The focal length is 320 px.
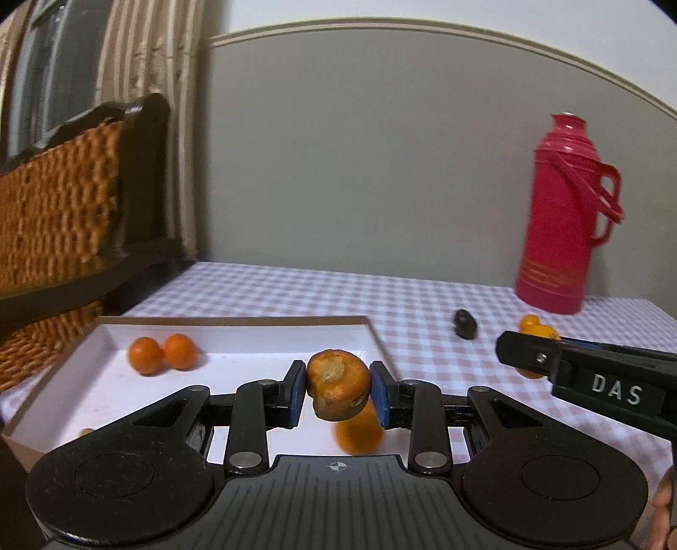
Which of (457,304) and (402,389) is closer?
(402,389)

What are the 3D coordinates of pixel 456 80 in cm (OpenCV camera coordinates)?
(23.2, -41.3, 49.0)

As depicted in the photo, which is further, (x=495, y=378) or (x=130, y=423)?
(x=495, y=378)

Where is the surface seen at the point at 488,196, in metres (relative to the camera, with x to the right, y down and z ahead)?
(0.296, -0.185, 0.556)

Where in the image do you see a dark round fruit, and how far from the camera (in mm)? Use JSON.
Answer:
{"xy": [465, 324], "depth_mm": 380}

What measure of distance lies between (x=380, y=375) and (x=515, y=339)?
83mm

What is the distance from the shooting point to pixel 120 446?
0.180 ft

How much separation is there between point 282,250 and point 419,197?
30.5 centimetres

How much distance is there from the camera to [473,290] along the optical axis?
0.560 meters

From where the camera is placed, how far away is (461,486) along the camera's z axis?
0.169 feet

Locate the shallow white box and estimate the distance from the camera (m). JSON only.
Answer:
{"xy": [236, 322], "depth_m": 0.325}

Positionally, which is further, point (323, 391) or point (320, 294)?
point (320, 294)

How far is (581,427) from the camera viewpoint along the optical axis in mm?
218

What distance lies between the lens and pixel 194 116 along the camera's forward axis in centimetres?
59.5

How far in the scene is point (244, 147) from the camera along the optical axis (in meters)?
0.606

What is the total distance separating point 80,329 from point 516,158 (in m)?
0.967

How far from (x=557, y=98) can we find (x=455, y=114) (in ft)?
0.821

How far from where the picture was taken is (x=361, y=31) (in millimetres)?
484

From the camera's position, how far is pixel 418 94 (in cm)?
51.5

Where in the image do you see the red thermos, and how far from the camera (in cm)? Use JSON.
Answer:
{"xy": [564, 215], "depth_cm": 41.7}

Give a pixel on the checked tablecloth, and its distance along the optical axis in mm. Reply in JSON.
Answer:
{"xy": [423, 305], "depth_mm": 492}
